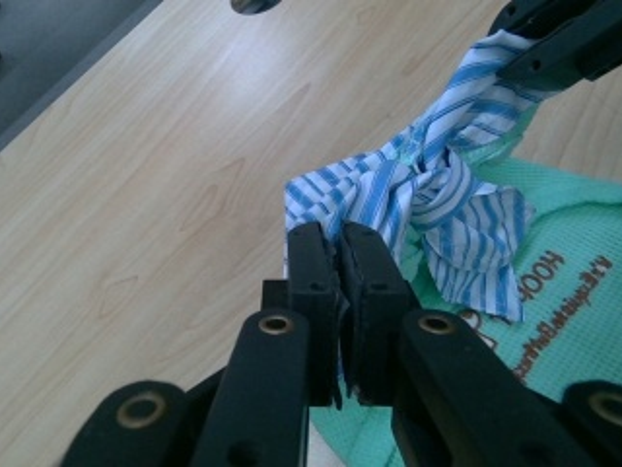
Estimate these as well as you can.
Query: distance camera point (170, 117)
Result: about 30.1 cm
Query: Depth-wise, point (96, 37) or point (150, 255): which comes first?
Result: point (150, 255)
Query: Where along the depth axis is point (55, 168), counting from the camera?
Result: about 30.0 cm
